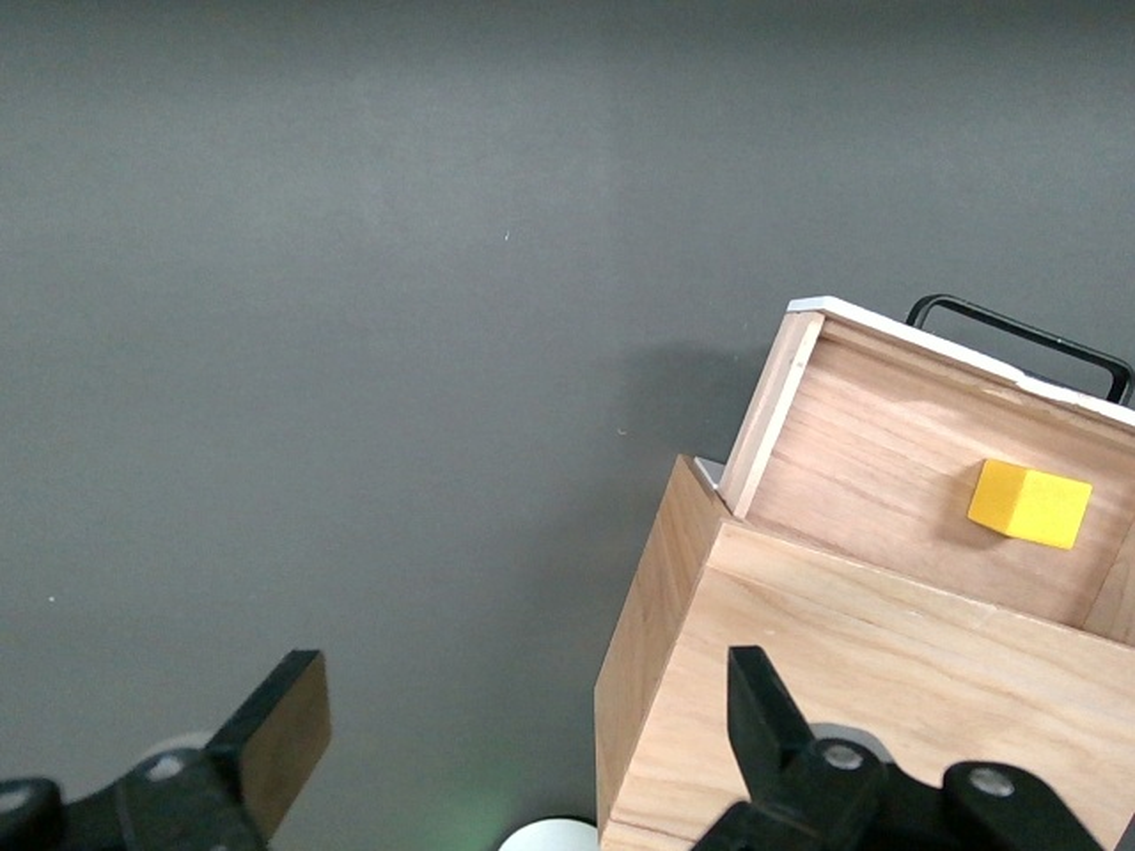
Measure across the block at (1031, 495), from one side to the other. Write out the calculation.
Actual span ~ 4.9 cm
Edges: (1019, 538), (1038, 470)
Apparent span = sqrt((1038 - 1019)**2 + (538 - 470)**2) = 71 px
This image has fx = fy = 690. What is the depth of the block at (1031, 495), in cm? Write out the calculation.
Depth = focal length * actual span / apparent span = 690 * 4.9 / 71 = 47.6 cm
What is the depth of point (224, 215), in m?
0.614
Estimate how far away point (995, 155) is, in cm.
59.2
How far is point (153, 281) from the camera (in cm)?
62.6
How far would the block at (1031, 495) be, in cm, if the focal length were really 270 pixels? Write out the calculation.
Depth = focal length * actual span / apparent span = 270 * 4.9 / 71 = 18.6 cm
